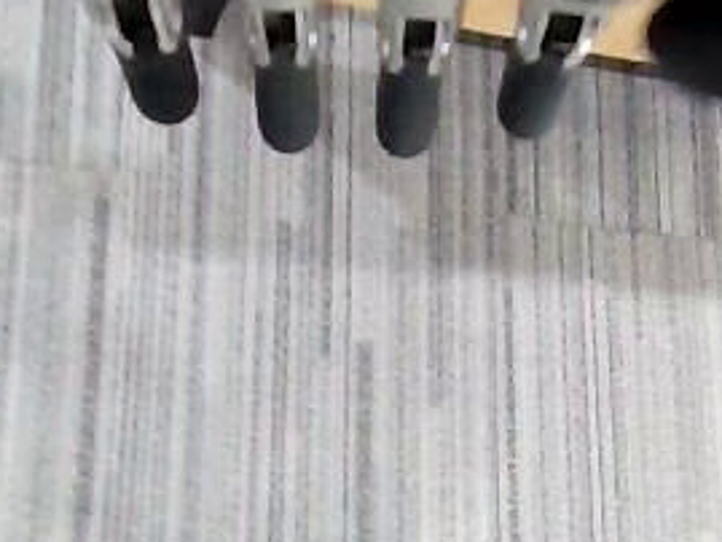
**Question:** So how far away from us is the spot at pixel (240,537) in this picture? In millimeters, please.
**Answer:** 560mm

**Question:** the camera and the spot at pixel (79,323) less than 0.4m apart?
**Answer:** no

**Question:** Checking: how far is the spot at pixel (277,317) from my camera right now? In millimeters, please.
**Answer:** 598mm

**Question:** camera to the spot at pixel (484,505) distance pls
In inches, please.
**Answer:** 24.1in

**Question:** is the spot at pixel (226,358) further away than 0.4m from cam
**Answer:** yes

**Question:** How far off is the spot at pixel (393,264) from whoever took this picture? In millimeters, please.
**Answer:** 633mm

